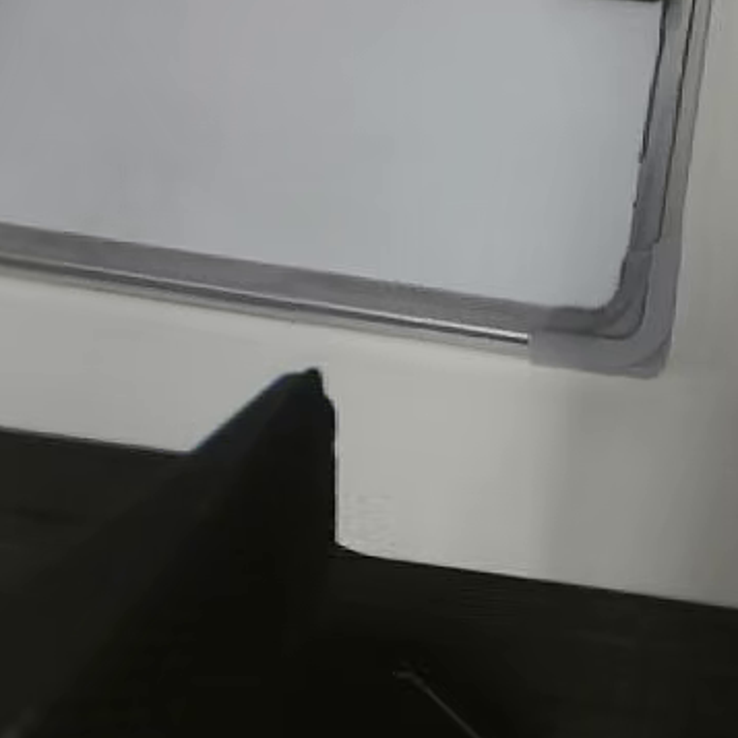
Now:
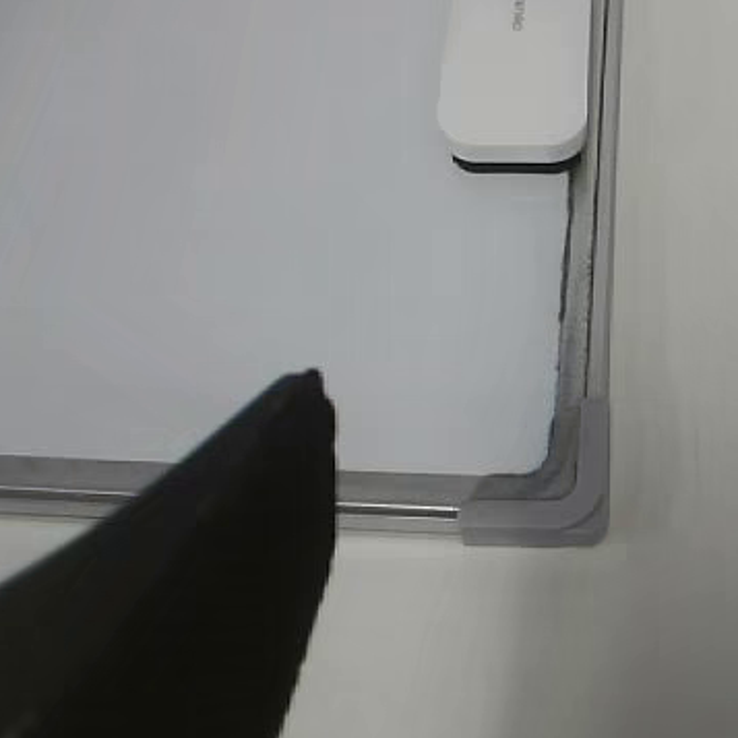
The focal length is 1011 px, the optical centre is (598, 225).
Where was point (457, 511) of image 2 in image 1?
[528, 338]
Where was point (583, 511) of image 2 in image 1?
[645, 353]
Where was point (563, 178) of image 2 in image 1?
[656, 7]
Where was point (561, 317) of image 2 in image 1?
[642, 153]
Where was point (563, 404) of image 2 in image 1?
[636, 242]
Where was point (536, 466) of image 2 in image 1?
[605, 302]
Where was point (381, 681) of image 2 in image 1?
[453, 475]
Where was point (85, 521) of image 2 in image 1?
[194, 306]
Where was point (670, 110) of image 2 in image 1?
out of view
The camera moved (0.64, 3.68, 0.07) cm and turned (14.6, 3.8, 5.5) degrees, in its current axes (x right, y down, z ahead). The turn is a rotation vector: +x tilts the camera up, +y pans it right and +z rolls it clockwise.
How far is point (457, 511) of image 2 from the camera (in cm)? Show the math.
Same point in image 1: (528, 338)
Lens distortion: small
Corrected for the turn = (528, 338) rotated by (-14.6, -3.8, -5.5) degrees = (478, 624)
Parallax in y = 624 - 511 = 113 px
Pixels from centre = 624 - 225 = 399 px
Depth = (focal length × move down - pixels from centre × move ahead) / parallax = (1011 × 3.68 - 399 × 0.07) / 113 = (3720.48 - 27.93) / 113 = 3692.55 / 113 = 32.7 cm
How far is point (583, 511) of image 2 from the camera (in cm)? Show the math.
Same point in image 1: (645, 353)
Lens distortion: small
Corrected for the turn = (645, 353) rotated by (-14.6, -3.8, -5.5) degrees = (604, 627)
Parallax in y = 627 - 511 = 116 px
Pixels from centre = 627 - 225 = 402 px
Depth = (focal length × move down - pixels from centre × move ahead) / parallax = (1011 × 3.68 - 402 × 0.07) / 116 = (3720.48 - 28.14) / 116 = 3692.34 / 116 = 31.8 cm
